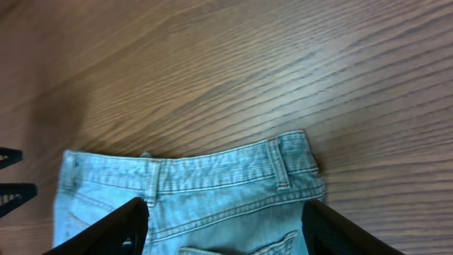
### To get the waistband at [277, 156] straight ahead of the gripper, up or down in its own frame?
Go down.

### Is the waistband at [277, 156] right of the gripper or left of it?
For the waistband at [277, 156], it's right.

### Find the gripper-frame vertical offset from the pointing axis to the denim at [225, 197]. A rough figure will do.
You'd move 11cm down.

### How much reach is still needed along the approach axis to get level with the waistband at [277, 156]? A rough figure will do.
Approximately 13cm.

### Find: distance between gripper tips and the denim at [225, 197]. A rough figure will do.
approx 17cm

